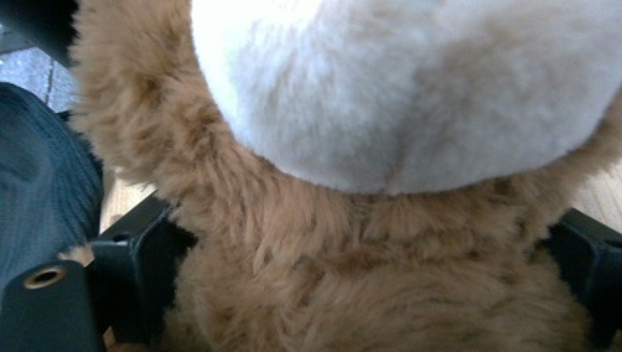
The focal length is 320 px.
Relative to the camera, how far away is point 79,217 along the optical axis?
144 mm

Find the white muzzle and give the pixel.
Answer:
(411, 88)

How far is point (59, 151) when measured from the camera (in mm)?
148

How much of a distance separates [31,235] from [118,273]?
0.122 meters

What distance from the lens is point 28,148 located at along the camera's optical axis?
0.156 meters

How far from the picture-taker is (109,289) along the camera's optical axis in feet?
0.215

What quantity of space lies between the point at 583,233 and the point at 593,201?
8.2cm

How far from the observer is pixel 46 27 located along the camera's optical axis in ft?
0.907

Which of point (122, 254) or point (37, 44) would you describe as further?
point (37, 44)

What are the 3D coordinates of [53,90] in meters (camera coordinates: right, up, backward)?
(-0.767, 0.255, -0.944)

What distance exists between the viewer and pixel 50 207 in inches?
5.82

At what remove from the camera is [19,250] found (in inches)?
5.71

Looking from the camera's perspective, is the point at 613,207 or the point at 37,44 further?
the point at 37,44

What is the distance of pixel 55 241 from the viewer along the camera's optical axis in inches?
5.61

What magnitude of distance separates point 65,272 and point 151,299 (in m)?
0.017

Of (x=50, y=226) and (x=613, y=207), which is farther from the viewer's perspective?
(x=50, y=226)

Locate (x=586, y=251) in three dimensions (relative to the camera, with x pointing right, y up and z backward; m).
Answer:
(0.055, -0.015, -0.063)

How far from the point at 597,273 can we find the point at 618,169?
96mm
